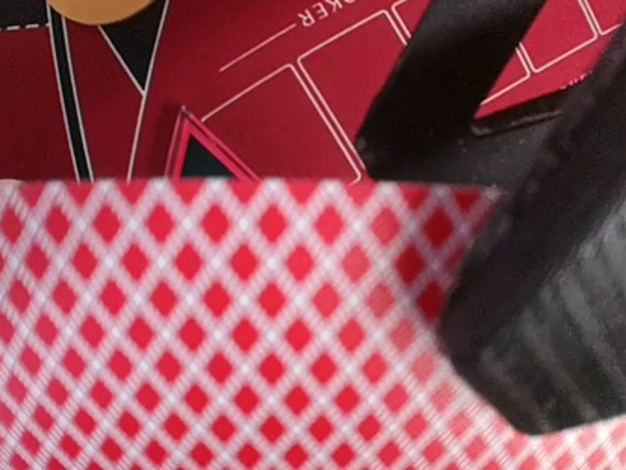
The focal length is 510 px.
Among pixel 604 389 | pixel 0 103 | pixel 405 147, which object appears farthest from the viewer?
pixel 0 103

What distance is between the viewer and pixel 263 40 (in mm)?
159

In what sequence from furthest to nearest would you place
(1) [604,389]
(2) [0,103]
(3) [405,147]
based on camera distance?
(2) [0,103] > (3) [405,147] > (1) [604,389]

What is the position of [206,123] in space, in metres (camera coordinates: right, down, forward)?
(-0.035, -0.037, 0.163)

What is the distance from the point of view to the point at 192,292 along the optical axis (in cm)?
3.5

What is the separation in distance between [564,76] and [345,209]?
0.580 ft

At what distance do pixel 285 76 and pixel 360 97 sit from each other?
26 millimetres

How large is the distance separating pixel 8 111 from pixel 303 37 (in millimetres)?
104

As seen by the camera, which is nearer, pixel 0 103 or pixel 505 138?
pixel 505 138

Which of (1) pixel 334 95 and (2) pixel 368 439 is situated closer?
(2) pixel 368 439

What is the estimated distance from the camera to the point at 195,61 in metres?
0.158

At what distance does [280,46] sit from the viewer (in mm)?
160

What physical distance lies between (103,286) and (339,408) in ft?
0.065

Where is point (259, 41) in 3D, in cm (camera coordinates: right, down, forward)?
(-1.8, -6.4, 15.9)

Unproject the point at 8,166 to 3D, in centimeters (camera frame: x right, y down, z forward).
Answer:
(-10.7, -2.6, 15.7)

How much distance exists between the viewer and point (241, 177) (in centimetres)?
16.3

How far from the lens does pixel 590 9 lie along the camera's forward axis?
0.168 metres

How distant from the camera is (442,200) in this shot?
3.5 centimetres

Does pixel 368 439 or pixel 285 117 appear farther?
pixel 285 117

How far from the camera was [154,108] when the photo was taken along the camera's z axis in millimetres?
160

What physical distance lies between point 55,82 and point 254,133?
72 millimetres

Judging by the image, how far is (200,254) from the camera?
3.4cm

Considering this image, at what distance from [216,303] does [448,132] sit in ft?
0.139
